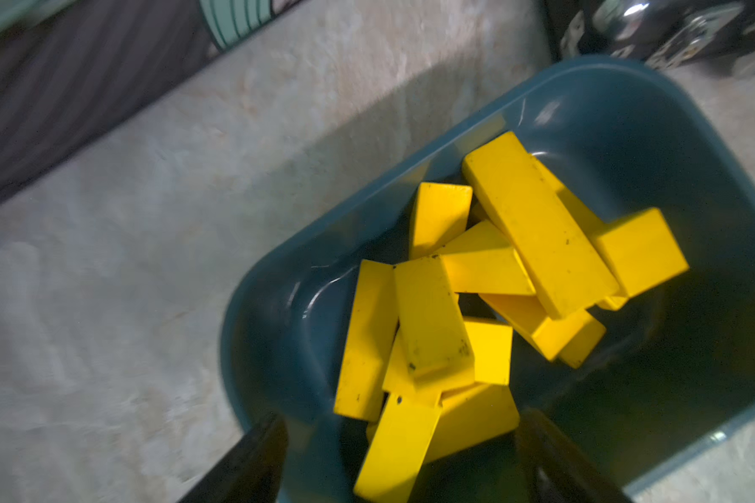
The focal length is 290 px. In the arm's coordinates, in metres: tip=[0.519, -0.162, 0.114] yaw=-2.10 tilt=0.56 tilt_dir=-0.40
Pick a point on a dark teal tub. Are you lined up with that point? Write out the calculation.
Dark teal tub: at (702, 352)
Spot straight below the gripper: (409, 379)
Error right in the image ~ 0.154 m
Error up in the image ~ 0.008 m
Image right, in the arm's axes = (cos(yaw), sin(yaw)) = (cos(-2.10), sin(-2.10)) = (-0.505, -0.863)
Image up, in the arm's axes = (-sin(yaw), cos(yaw)) = (0.863, -0.505)
Move = error right * image right + error up * image up = 0.154 * (-0.505, -0.863) + 0.008 * (0.863, -0.505) = (-0.071, -0.137) m
New position = tip + move = (0.519, -0.162) + (-0.071, -0.137) = (0.448, -0.299) m
Distance to move = sqrt((-0.071)**2 + (-0.137)**2) = 0.154 m
Lined up (within 0.02 m)? 0.154 >= 0.02, so no
